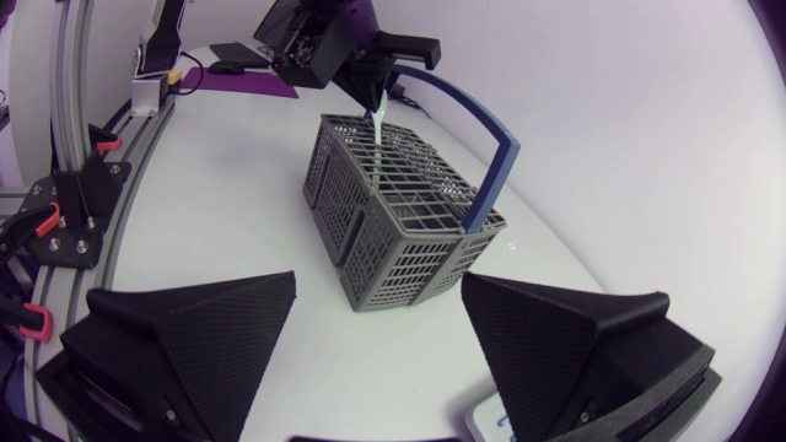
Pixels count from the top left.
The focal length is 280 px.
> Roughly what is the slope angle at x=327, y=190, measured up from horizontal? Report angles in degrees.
88
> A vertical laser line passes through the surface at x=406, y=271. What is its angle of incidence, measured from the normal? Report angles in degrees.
88
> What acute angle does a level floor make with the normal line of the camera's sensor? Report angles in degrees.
34
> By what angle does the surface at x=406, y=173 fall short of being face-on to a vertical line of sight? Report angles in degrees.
5
